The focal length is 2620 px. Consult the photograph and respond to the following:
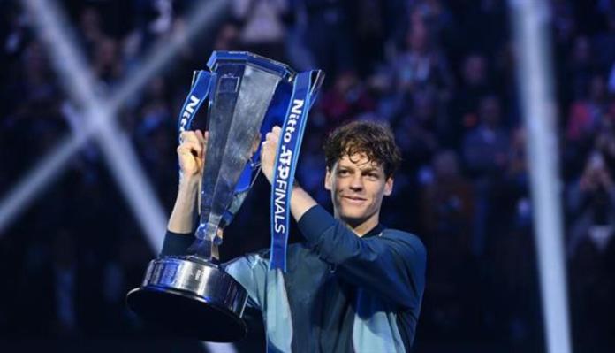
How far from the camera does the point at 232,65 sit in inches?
264

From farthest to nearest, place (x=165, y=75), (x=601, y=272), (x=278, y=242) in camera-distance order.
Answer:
1. (x=165, y=75)
2. (x=601, y=272)
3. (x=278, y=242)

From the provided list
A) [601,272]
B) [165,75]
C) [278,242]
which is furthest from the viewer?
[165,75]

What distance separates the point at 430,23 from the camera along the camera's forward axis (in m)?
19.8

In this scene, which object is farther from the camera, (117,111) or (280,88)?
(117,111)

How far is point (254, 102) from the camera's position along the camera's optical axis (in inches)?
259

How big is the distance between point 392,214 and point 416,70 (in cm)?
273

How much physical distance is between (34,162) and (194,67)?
190cm

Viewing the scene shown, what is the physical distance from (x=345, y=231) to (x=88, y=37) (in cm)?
1325

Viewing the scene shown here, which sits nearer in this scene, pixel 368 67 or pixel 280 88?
pixel 280 88

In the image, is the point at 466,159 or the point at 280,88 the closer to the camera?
the point at 280,88

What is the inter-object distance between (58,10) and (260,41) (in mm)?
1662

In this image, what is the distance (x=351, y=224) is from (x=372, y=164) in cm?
24

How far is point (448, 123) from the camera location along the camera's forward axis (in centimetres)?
1808

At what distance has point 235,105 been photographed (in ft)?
21.5

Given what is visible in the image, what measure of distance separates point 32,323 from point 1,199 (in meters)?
0.97

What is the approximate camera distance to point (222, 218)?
6568mm

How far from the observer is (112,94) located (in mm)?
18708

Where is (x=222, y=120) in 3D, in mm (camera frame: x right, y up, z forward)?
(-213, 139, 6565)

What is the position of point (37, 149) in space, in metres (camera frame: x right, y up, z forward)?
(-1.84, 0.18, 17.87)

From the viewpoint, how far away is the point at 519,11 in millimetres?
20007

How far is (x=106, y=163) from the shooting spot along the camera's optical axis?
17867mm

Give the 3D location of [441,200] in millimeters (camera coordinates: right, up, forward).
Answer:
(862, -154, 16904)
